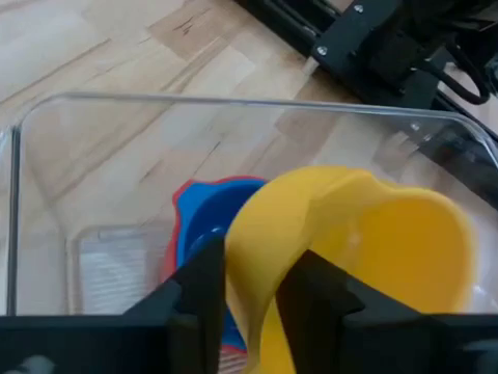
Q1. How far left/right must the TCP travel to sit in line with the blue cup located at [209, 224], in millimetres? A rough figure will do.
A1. I need to move sideways to line up with the blue cup located at [209, 224], and the move is 14 millimeters left.

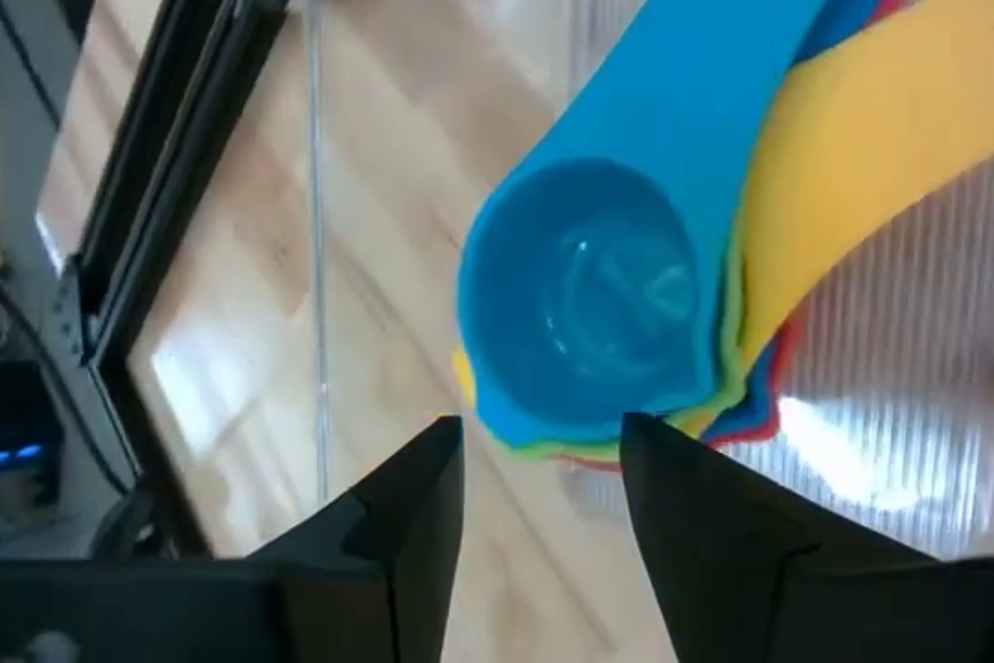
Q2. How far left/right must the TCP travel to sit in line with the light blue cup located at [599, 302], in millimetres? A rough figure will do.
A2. I need to move sideways to line up with the light blue cup located at [599, 302], and the move is 22 millimeters right.

